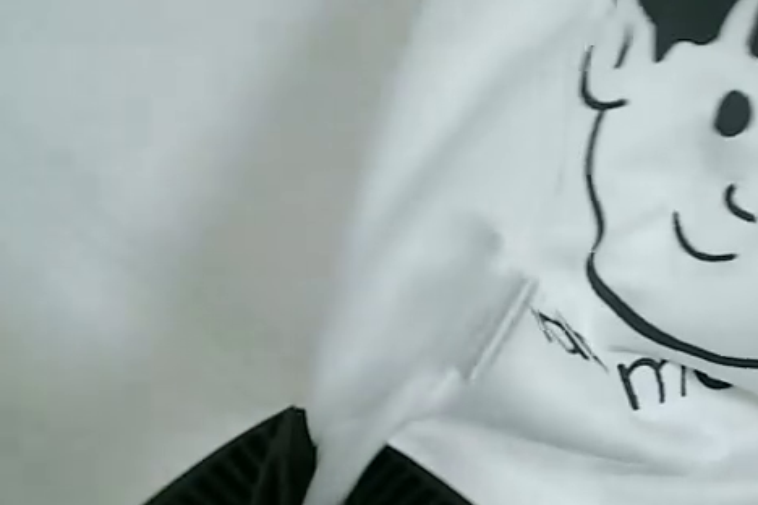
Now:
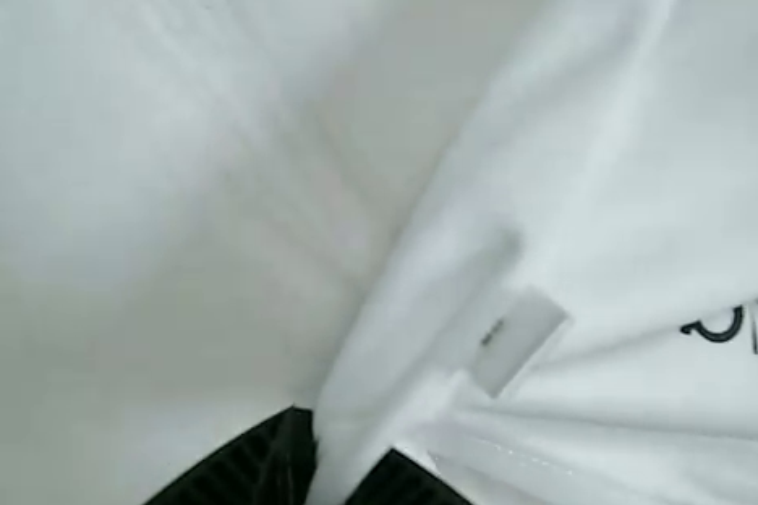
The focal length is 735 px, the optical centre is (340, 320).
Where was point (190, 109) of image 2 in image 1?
[97, 308]
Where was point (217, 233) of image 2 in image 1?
[147, 389]
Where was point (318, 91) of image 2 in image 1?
[181, 271]
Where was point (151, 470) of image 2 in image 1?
out of view
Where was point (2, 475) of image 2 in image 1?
out of view
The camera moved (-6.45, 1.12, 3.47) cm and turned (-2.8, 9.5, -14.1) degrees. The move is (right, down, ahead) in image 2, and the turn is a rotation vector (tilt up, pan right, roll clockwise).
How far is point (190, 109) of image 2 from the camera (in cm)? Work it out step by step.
In image 1: (97, 308)
Lens distortion: small
Without the rotation = (97, 308) rotated by (2.8, -9.5, 14.1) degrees = (-32, 191)
Parallax in x = -32 - 190 = -222 px
Pixels from centre = -32 - 340 = -372 px
Depth = (focal length * move right - pixels from centre * move ahead) / parallax = (735 * (-6.45) - (-372) * 3.47) / (-222) = (-4740.75 - (-1290.84)) / (-222) = -3449.91 / (-222) = 15.5 cm
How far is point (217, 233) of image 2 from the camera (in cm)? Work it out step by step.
In image 1: (147, 389)
Lens distortion: small
Without the rotation = (147, 389) rotated by (2.8, -9.5, 14.1) degrees = (4, 289)
Parallax in x = 4 - 217 = -213 px
Pixels from centre = 4 - 340 = -336 px
Depth = (focal length * move right - pixels from centre * move ahead) / parallax = (735 * (-6.45) - (-336) * 3.47) / (-213) = (-4740.75 - (-1165.92)) / (-213) = -3574.83 / (-213) = 16.8 cm
